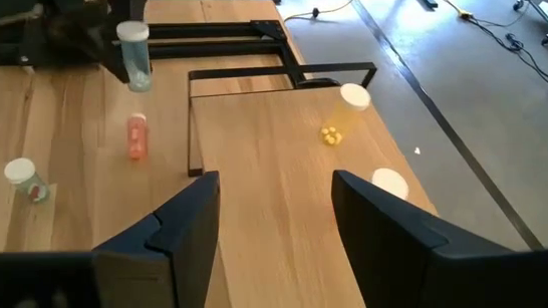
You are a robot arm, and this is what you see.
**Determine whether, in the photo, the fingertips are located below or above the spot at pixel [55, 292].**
above

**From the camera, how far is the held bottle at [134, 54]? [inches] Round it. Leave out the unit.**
11

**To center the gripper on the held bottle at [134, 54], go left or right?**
left

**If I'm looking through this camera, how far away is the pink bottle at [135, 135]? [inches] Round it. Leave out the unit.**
17

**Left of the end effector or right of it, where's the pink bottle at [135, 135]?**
left

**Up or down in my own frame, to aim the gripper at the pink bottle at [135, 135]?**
down

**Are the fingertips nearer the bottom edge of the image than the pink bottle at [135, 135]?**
yes

